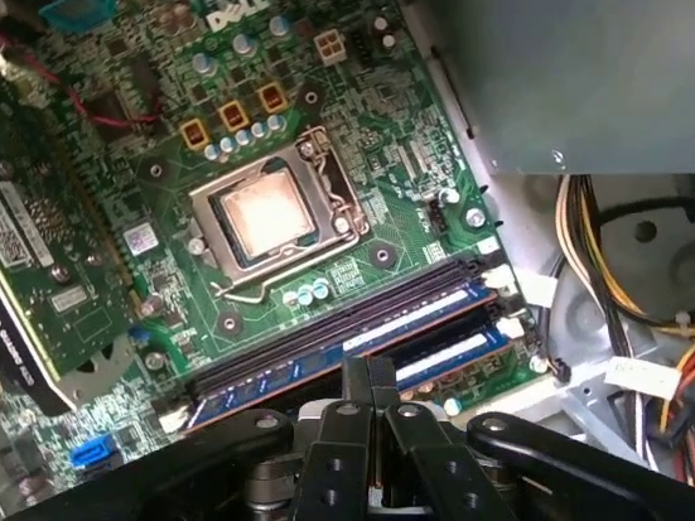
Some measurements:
1. Can I get the width of the CPU socket (cm)?
Probably around 7 centimeters.
2. Please tell me the depth of the green circuit board @ <80, 202> as seen from the camera. (Unit: cm)
Roughly 21 centimeters from the viewpoint.
3. how far away is the green circuit board @ <80, 202> from the CPU socket @ <281, 212>
(Unit: cm)
Close to 8 centimeters.
